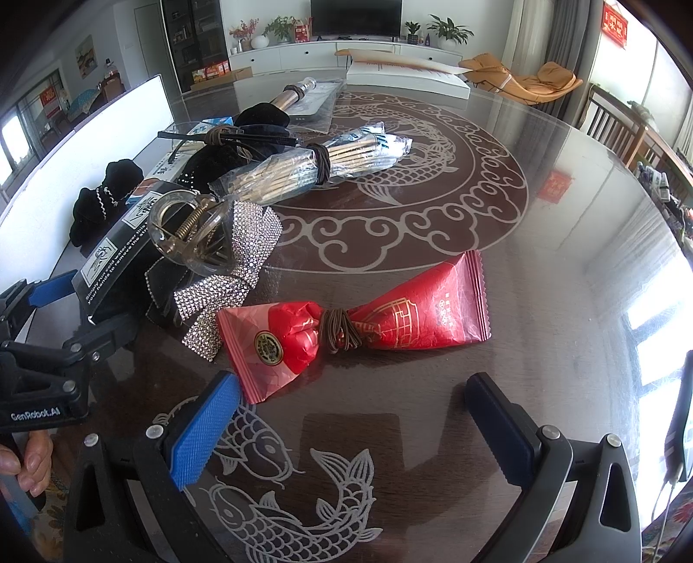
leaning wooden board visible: no
depth of the plastic sleeve seen at (307, 84): 256 mm
